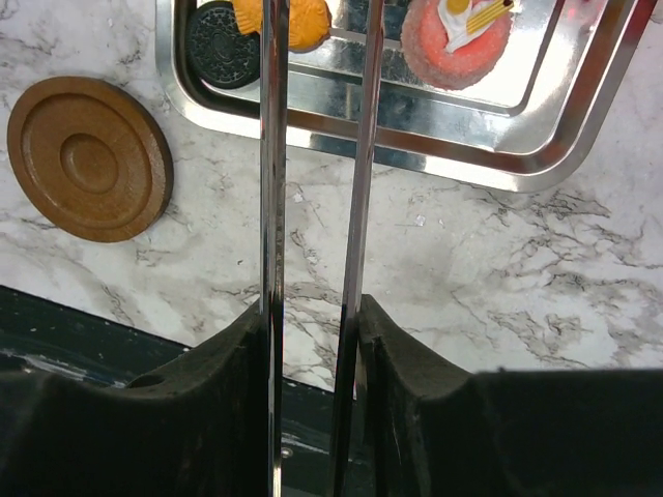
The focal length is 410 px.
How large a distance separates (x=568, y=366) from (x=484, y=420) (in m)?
0.33

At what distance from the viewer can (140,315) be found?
1.071 ft

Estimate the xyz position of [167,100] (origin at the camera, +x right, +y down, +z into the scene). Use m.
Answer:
(-0.105, -0.095, 0.257)

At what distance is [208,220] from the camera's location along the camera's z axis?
0.29m

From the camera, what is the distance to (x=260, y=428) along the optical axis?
0.342 ft

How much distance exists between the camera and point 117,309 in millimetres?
326

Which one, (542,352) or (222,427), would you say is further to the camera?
(542,352)

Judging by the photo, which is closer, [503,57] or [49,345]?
[503,57]

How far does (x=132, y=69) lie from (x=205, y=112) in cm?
5.5

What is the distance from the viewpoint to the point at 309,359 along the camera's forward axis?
0.33m

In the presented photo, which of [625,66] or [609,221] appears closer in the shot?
[625,66]

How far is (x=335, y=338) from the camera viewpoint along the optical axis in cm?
31.6

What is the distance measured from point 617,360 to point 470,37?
0.26m

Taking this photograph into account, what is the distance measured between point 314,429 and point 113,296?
0.20 meters

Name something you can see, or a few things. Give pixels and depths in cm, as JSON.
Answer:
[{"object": "black round cake", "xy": [224, 44], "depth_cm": 22.6}]

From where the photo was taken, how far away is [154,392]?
58 mm

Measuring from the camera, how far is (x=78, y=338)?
0.34 metres

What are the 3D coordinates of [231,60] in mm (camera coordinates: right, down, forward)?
(-58, -108, 230)
